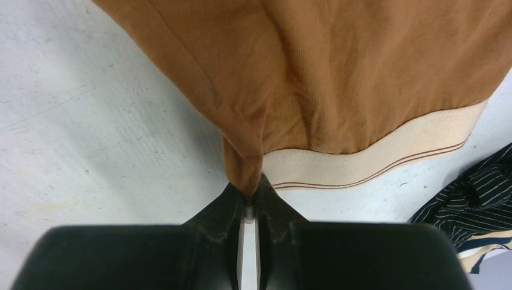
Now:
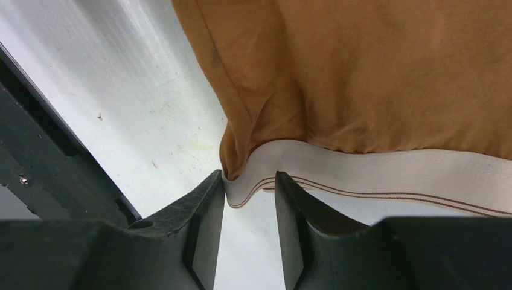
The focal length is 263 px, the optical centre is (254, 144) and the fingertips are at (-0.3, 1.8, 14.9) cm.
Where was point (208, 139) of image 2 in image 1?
[67, 197]
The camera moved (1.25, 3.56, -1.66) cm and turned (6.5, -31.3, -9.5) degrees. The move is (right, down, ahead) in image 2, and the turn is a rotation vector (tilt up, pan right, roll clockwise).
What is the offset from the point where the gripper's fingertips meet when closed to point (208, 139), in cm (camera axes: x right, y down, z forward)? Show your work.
Same point in image 1: (67, 197)
Lens distortion: small
With the camera's turn undone = (67, 197) rotated by (-6.5, 31.3, 9.5) degrees = (226, 200)
Shift in y = 200 - 139 = 61 px
Pixels from centre = 200 - 144 = 56 px
Depth = (focal length * move down - pixels from centre * move ahead) / shift = (263 * 3.56 - 56 * (-1.66)) / 61 = (936.28 - (-92.96)) / 61 = 1029.24 / 61 = 16.9 cm
Right of the camera = (x - centre x) * depth / focal length = (208 - 254) * 16.9 / 263 = -3.0 cm
Down from the camera = (y - centre y) * depth / focal length = (139 - 144) * 16.9 / 263 = -0.3 cm
Offset = (right, down, depth) - fingertips = (-3.0, -0.3, 16.9) - (-0.3, 1.8, 14.9) = (-2.7, -2.1, 2.0) cm
Is that point where the fingertips would close? no
